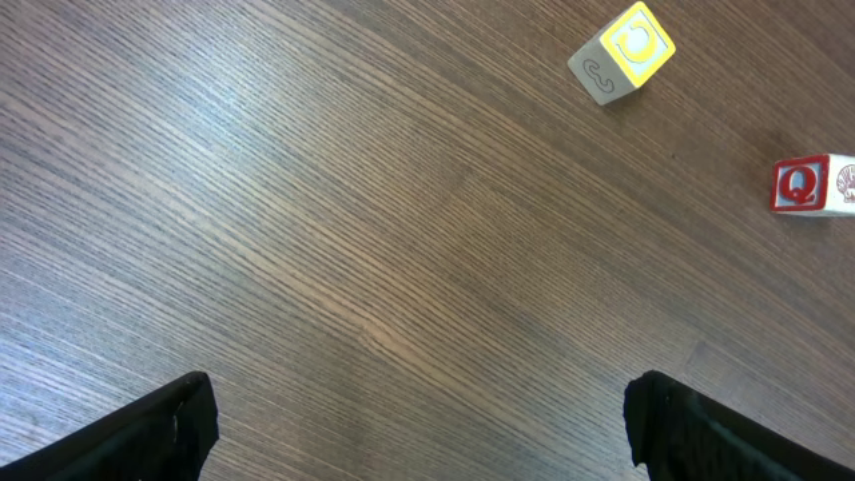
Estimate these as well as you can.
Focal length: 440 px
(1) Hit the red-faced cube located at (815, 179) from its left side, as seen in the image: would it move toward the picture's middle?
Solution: no
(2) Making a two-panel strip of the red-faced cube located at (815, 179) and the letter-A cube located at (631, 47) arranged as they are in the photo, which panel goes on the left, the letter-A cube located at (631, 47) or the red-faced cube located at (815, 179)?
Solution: the letter-A cube
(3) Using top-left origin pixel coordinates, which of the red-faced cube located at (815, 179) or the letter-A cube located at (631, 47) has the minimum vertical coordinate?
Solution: the letter-A cube
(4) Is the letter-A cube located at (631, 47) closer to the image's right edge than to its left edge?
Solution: yes
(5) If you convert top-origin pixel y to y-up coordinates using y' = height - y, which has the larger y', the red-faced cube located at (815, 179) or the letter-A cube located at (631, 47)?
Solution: the letter-A cube
